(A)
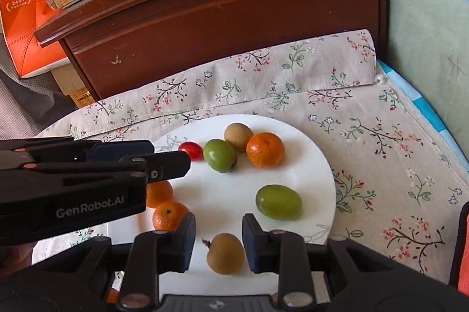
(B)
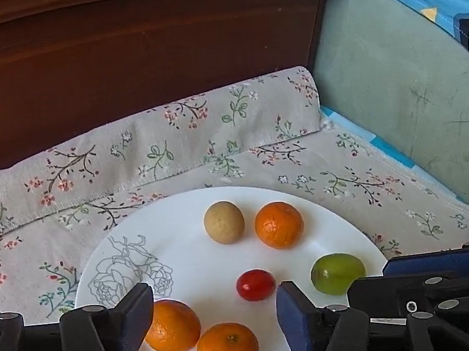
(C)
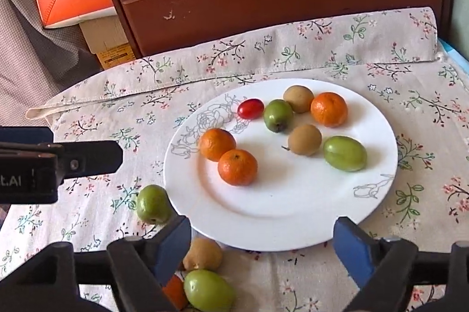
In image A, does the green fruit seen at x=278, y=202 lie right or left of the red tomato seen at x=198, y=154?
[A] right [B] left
[A] right
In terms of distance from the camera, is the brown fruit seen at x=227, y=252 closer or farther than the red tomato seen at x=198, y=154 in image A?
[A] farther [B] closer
[B] closer
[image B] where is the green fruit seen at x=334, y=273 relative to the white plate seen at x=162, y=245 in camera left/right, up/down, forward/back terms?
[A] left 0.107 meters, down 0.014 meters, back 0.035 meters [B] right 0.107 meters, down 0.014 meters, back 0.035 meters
[B] right 0.107 meters, down 0.014 meters, back 0.035 meters
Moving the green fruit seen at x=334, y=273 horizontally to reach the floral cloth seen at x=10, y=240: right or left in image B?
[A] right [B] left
[B] left
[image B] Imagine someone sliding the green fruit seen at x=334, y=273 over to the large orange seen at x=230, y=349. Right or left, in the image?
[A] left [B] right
[A] left
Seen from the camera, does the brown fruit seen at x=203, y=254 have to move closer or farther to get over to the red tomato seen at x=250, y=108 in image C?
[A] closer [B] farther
[B] farther
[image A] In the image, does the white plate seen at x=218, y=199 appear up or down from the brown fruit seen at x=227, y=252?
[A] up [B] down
[A] up
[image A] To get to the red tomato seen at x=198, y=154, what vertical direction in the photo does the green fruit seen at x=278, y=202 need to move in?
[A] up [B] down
[A] up
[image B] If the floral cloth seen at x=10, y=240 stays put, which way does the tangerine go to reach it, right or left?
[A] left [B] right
[A] left
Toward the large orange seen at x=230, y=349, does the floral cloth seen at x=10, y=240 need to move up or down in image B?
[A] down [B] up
[A] down
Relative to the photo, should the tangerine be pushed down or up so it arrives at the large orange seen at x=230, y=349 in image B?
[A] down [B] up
[A] down
